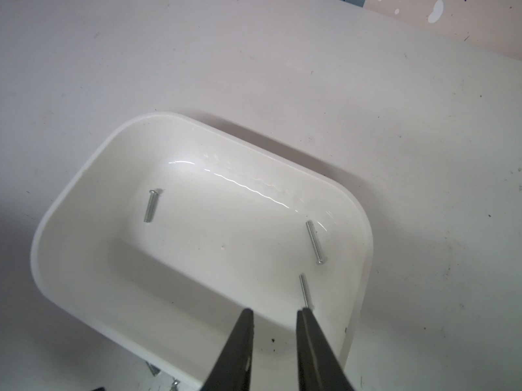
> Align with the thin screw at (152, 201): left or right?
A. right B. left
B
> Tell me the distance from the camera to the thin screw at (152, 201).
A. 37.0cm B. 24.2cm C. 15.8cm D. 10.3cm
B
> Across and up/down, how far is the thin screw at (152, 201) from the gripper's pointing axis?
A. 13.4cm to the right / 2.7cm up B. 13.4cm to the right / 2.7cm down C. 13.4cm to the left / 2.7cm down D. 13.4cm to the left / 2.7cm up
C
